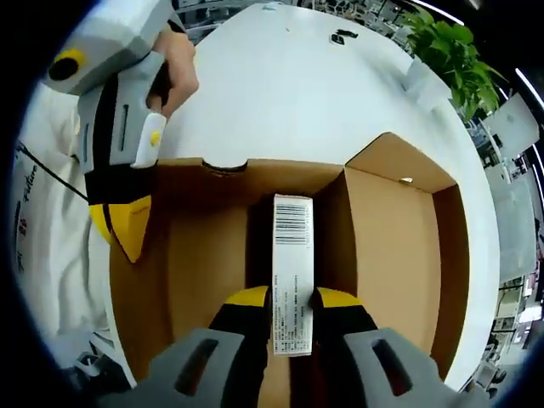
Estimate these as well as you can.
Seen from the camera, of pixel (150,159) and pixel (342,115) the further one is pixel (342,115).
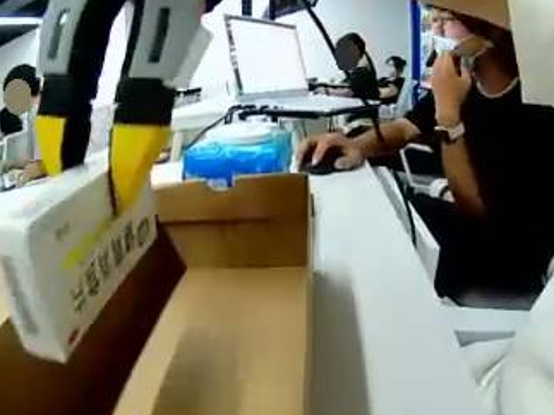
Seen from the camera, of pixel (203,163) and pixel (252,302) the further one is pixel (203,163).
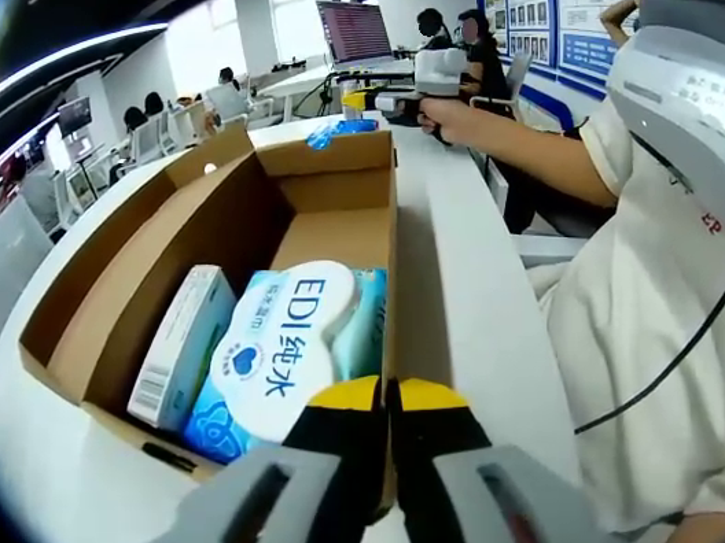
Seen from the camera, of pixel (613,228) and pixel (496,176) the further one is pixel (496,176).
